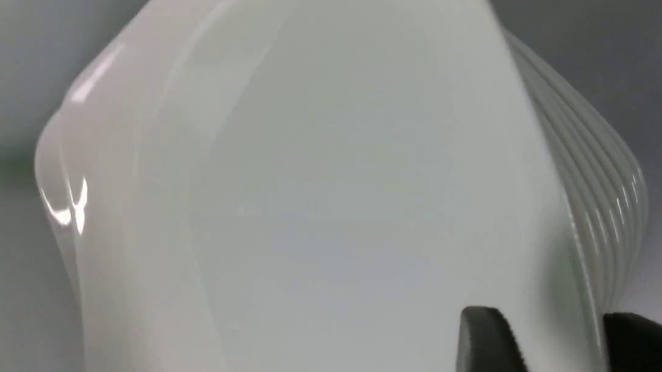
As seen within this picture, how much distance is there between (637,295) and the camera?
20.3 centimetres

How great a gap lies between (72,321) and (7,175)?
9.8 cm

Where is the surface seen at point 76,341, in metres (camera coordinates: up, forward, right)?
(-0.079, 0.283, -0.129)

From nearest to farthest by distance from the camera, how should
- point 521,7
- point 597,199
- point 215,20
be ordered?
point 597,199, point 521,7, point 215,20

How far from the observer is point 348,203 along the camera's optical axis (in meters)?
0.250

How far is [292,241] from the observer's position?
264 mm

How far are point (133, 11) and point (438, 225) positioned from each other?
7.60 inches

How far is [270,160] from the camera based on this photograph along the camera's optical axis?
0.276 m

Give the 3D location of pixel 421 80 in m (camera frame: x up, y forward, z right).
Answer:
(0.044, 0.232, 0.038)

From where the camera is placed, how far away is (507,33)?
237 millimetres

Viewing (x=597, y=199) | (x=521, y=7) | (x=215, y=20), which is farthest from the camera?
(x=215, y=20)

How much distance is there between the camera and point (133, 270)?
0.983ft

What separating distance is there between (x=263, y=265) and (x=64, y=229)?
4.80 inches

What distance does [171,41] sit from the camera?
295 mm

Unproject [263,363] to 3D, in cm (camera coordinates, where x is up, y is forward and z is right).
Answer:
(-8.4, 25.9, -3.2)

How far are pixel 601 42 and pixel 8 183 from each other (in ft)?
1.037

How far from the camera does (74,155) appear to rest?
0.317m

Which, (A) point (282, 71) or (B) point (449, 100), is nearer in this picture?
(B) point (449, 100)

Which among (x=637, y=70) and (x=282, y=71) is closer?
(x=637, y=70)

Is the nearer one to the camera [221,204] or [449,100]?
[449,100]

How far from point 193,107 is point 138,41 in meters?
0.046

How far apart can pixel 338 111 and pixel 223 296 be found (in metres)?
0.109

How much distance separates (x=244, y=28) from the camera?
277 mm
